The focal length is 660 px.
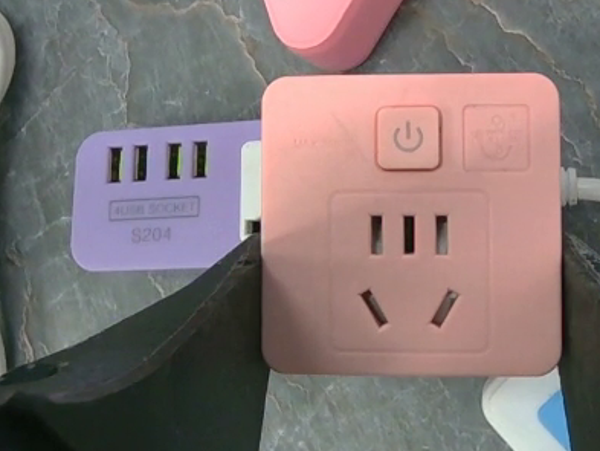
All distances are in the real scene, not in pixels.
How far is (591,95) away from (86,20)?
207 millimetres

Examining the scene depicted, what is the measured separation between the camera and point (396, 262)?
0.417 ft

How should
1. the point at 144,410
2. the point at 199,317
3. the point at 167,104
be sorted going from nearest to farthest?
the point at 144,410 → the point at 199,317 → the point at 167,104

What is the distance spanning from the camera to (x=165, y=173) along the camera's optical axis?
0.766 ft

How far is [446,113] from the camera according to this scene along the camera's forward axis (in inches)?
4.91

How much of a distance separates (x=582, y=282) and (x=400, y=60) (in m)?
0.150

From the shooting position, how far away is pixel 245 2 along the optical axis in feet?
0.870

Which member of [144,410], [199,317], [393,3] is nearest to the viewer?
[144,410]

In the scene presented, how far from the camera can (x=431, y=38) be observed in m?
0.239

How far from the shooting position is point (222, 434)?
10.9 centimetres

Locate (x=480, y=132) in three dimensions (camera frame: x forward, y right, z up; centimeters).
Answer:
(12.3, 3.5, 1.8)

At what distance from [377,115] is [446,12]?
0.132 m

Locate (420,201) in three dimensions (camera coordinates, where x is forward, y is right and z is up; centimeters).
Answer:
(12.6, 2.4, 0.5)

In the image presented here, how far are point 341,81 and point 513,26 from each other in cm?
13.0

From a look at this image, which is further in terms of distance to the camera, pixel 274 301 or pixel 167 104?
pixel 167 104

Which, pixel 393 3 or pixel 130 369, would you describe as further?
pixel 393 3

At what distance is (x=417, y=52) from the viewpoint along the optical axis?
240mm

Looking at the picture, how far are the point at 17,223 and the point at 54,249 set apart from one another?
0.020 meters

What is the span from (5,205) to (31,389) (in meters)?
0.235

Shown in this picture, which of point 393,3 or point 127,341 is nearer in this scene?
point 127,341

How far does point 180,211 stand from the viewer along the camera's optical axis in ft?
0.755

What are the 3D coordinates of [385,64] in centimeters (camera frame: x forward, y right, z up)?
(24.4, 3.2, 6.0)

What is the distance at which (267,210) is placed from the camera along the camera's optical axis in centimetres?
13.3
